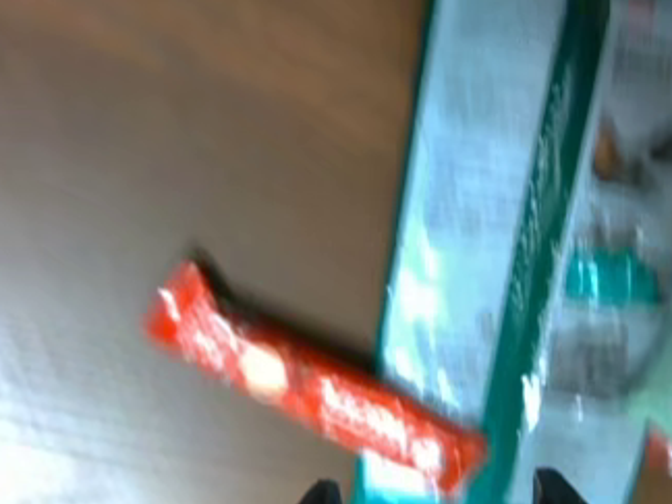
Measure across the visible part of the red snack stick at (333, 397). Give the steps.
Actual span ~ 15.8 cm
Edges: (161, 291), (466, 479)
Span in pixels = sqrt((466 - 161)**2 + (479 - 291)**2) = 358 px
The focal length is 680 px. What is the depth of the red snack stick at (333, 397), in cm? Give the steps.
Distance = focal length * actual span / span in pixels = 680 * 15.8 / 358 = 30.0 cm
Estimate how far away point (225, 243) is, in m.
0.276
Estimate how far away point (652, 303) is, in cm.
30.2
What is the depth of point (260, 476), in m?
0.302
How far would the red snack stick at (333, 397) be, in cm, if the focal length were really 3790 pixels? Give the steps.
Distance = focal length * actual span / span in pixels = 3790 * 15.8 / 358 = 167.3 cm
